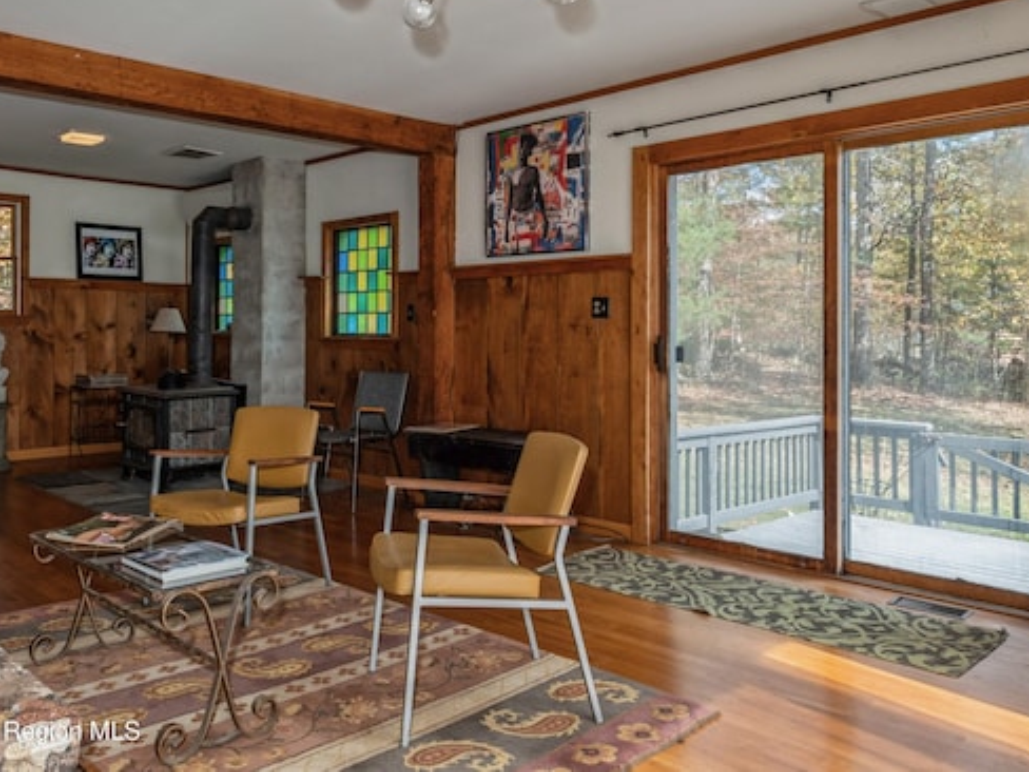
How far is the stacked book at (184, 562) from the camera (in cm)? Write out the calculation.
Edge pixels: (130, 572), (247, 554)
Actual size: about 33.7 cm
Size in pixels = sqrt((247 - 130)^2 + (572 - 554)^2) = 118 px
Focal length: about 870 px
Distance from the camera = focal length * actual size / size in pixels = 870 * 33.7 / 118 = 248.5 cm
